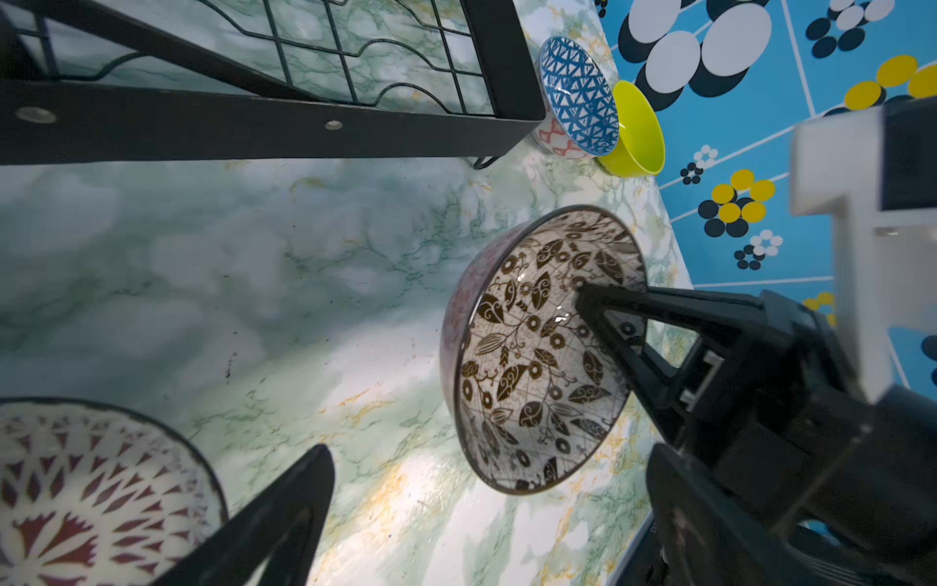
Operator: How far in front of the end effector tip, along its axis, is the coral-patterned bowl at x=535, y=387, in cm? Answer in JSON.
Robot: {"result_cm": 7.9}
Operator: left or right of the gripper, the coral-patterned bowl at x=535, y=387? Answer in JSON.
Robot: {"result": "right"}
